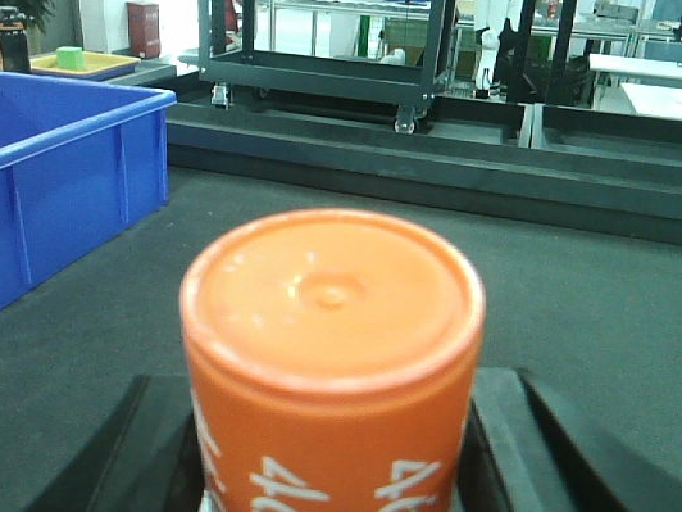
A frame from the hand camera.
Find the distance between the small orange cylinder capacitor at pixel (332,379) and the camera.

8.2 centimetres.

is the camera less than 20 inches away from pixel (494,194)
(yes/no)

No.

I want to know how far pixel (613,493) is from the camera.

7.8 centimetres.

